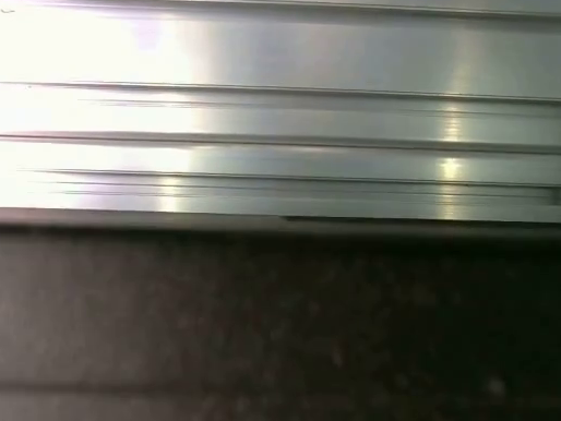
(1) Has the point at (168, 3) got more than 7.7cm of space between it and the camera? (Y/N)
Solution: Y
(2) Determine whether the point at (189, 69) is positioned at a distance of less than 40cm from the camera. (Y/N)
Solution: Y
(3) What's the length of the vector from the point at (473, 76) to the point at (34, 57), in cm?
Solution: Approximately 20cm
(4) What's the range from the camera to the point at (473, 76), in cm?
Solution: Approximately 19cm
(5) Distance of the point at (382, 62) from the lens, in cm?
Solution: Approximately 19cm
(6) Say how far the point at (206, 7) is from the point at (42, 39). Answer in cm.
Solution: Approximately 8cm
